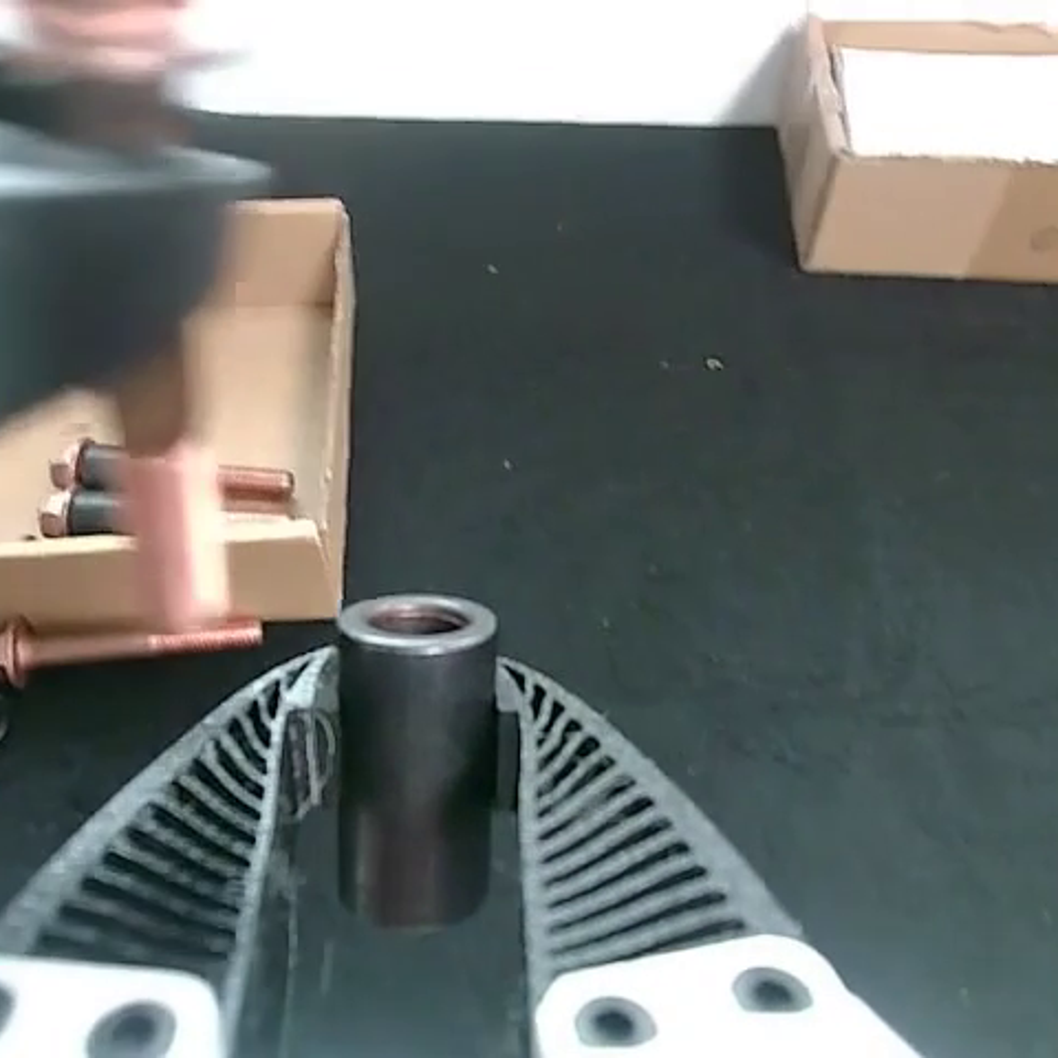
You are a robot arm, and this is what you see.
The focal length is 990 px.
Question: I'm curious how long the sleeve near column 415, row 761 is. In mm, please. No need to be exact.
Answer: 42 mm

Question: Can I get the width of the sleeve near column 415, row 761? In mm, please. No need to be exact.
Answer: 20 mm

